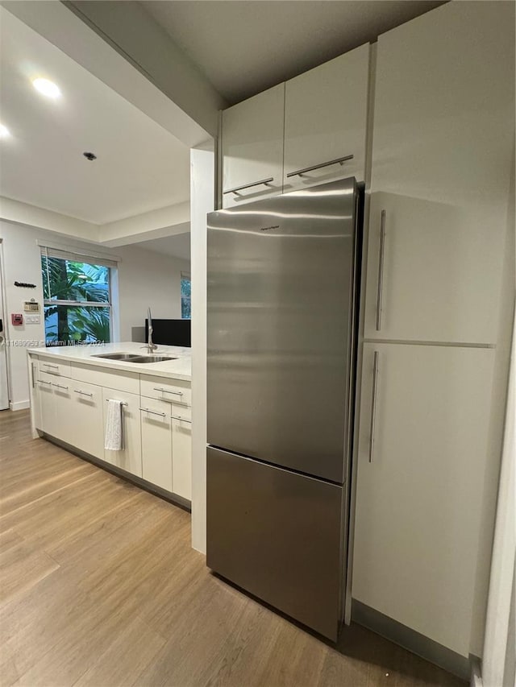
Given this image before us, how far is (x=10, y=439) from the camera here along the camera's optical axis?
2947 millimetres

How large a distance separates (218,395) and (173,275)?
17.5ft

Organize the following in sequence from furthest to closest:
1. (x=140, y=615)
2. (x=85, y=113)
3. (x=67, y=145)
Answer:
(x=67, y=145)
(x=85, y=113)
(x=140, y=615)

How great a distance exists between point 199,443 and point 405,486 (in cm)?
98

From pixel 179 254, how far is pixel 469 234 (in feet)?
18.3

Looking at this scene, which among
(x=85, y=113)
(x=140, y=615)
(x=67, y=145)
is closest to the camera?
(x=140, y=615)

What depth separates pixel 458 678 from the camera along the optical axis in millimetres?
1045

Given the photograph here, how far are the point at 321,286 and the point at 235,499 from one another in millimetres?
1028

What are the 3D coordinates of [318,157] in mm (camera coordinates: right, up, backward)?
(245, 750, -1143)

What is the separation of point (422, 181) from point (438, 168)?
0.18ft

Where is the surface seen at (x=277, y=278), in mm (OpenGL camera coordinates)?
(80, 264, -1146)

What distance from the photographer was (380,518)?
1.12 m

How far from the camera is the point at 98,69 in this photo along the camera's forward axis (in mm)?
1025

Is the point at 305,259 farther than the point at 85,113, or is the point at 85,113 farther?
the point at 85,113

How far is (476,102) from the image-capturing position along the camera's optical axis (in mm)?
894

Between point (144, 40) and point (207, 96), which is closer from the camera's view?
point (144, 40)

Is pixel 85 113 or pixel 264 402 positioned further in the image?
pixel 85 113

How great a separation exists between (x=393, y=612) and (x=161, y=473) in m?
1.44

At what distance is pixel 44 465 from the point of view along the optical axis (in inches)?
98.0

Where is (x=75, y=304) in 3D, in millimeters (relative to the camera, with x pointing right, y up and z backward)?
(-2880, 623, -4473)

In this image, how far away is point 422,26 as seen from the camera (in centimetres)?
94

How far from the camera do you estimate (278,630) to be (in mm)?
1192

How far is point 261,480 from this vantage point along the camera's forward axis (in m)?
1.23
